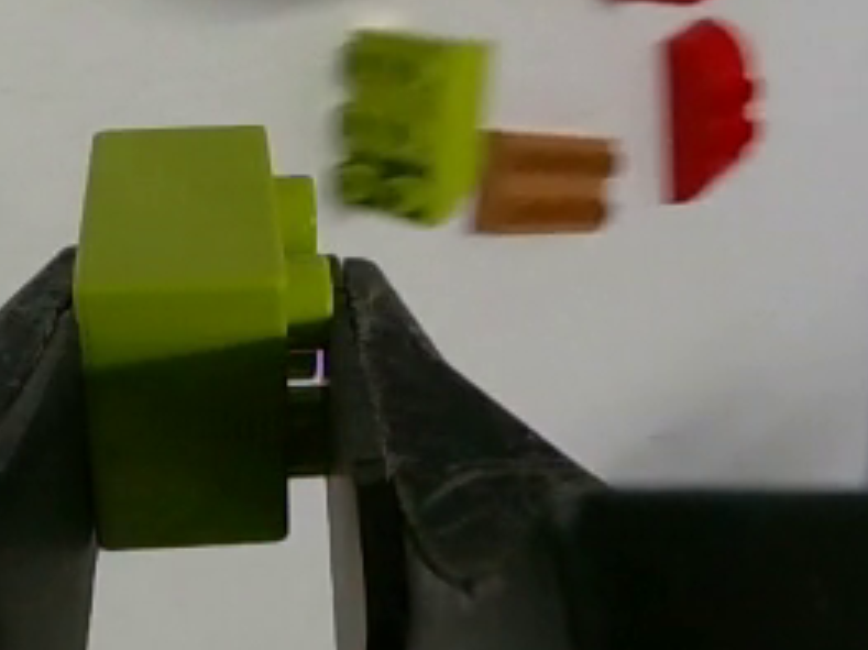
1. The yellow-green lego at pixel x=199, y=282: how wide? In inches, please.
0.8
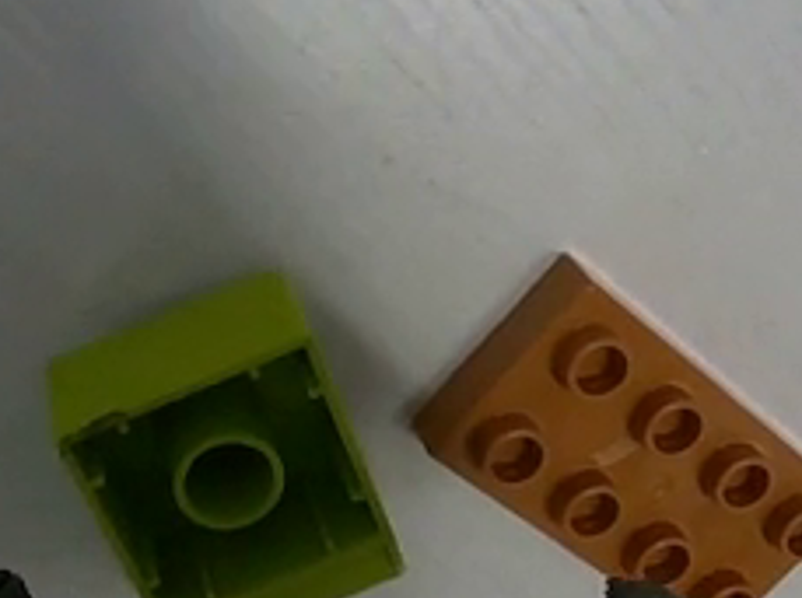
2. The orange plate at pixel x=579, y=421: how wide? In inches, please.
1.2
